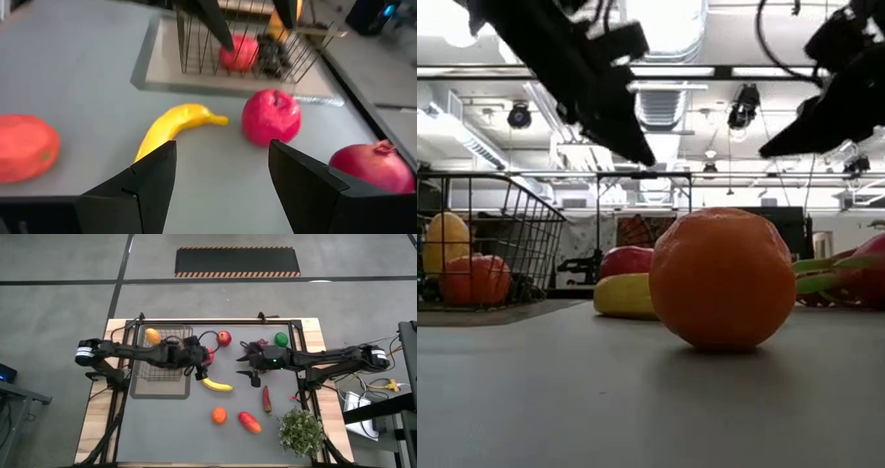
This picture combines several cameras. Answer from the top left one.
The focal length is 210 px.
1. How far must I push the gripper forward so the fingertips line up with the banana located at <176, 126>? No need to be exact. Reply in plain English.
The banana located at <176, 126> is 159 mm ahead.
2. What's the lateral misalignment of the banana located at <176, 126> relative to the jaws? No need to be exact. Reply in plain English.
Close to 52 mm to the left.
